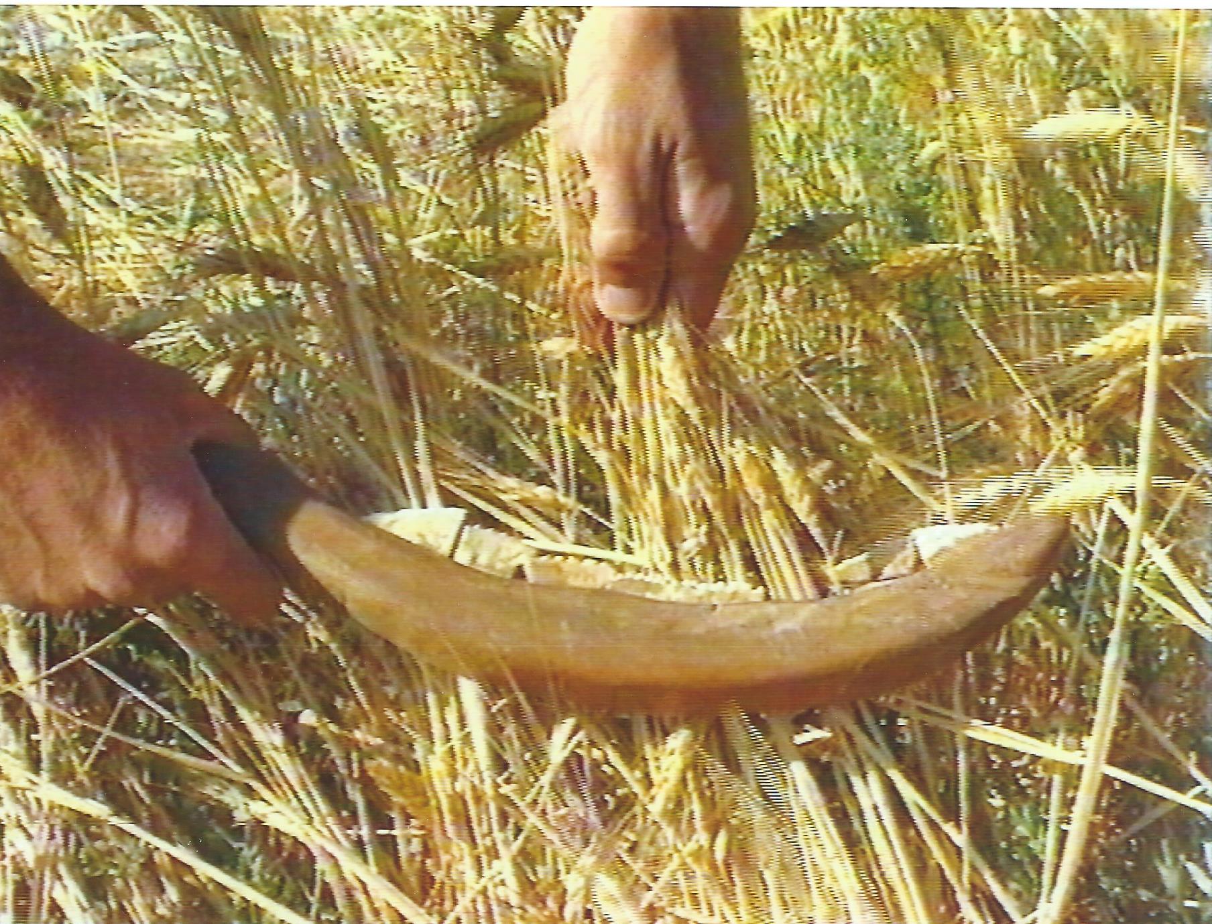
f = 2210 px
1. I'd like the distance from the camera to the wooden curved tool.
I'd say 76.4 centimetres.
